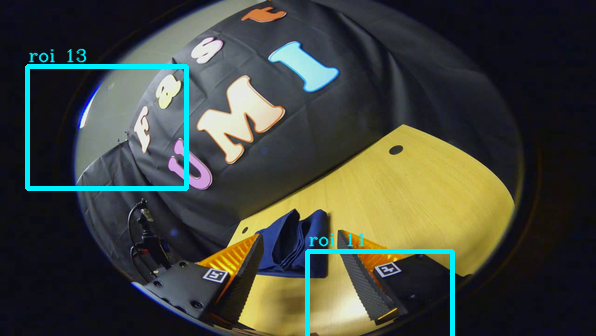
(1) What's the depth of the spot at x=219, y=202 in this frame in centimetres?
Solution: ~77.5 centimeters
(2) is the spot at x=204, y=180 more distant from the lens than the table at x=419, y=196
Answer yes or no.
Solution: yes
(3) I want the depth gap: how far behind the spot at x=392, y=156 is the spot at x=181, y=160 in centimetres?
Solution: ~14.6 centimeters
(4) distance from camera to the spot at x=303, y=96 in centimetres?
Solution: ~54.8 centimeters
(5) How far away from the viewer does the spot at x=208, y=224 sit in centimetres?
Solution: ~85.8 centimeters
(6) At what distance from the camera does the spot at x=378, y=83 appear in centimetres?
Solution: ~50.3 centimeters
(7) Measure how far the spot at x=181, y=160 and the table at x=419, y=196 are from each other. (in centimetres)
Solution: ~103.0 centimeters
